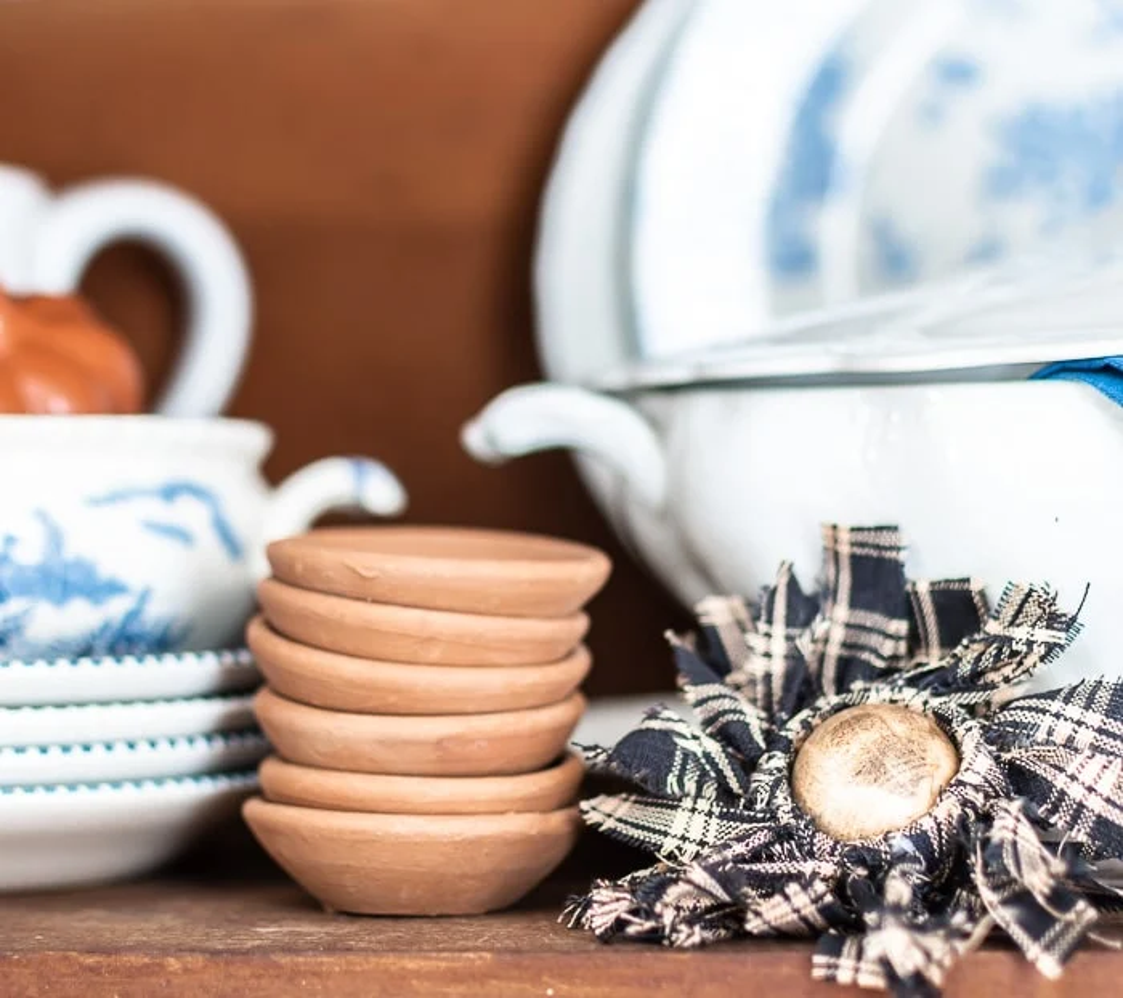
Quick question, how long is the small clay bowl located at (x=406, y=681)? [cm] Tell me briefly. Best guess, 7 centimetres.
I'm about to grab the stack of terracotta dish located at (x=422, y=713). How wide is it? [cm] Tell me briefly. Best guess: 8 centimetres.
How wide does the hand have to open to take the tureen handle located at (x=188, y=259)? [cm] Tell me briefly. Probably around 6 centimetres.
How far away from the viewer does the navy plaid fabric petal located at (x=668, y=822) sit? [cm] Tell me briefly. 47 centimetres or so.
Is the tureen handle located at (x=188, y=259) nearer to the camera than the small clay bowl located at (x=406, y=681), or the other way round? Answer in a sentence. It looks like the small clay bowl is nearer.
Could you estimate how far the stack of terracotta dish located at (x=422, y=713) is from the camera? [cm] Answer in a sentence. It's roughly 47 centimetres from the lens.
